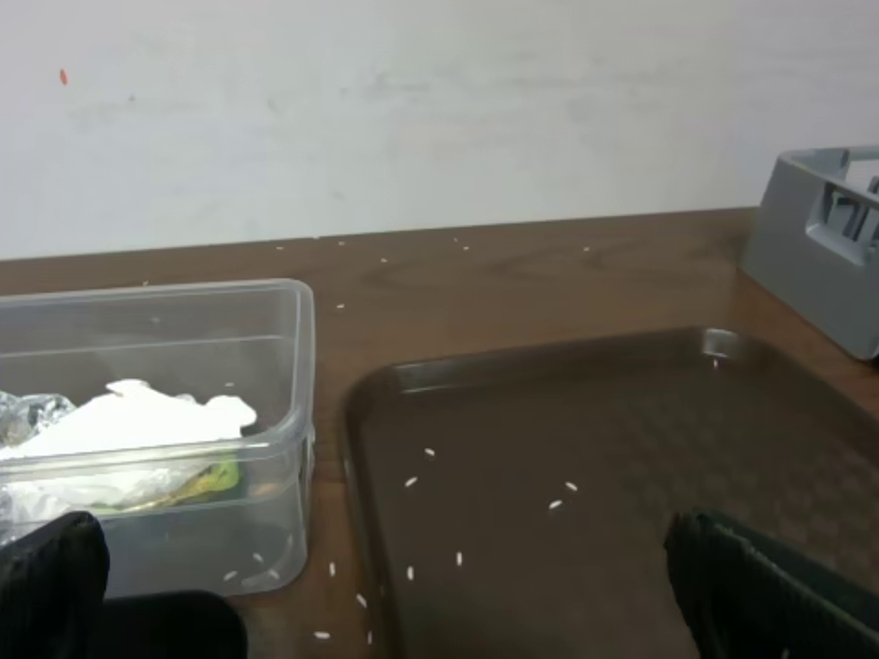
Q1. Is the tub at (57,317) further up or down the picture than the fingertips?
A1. up

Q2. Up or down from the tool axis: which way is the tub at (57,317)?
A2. down

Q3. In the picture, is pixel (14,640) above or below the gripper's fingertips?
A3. below

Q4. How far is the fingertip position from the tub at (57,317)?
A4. 28.6 cm

